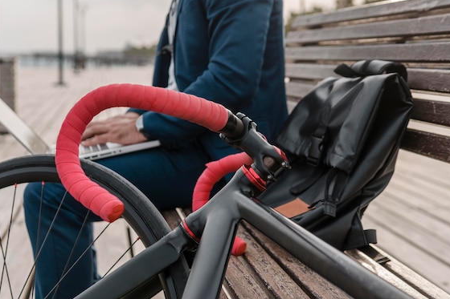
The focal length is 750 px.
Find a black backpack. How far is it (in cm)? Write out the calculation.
Position in the image: (342, 150)
Edge pixels: (308, 230), (379, 60)
Apparent size = sqrt((379 - 308)**2 + (230 - 60)**2) = 184 px
Real size ~ 42.0 cm
Depth = focal length * real size / apparent size = 750 * 42.0 / 184 = 171.2 cm
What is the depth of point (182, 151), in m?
1.87
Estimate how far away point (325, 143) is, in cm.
176.0
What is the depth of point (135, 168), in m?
1.80
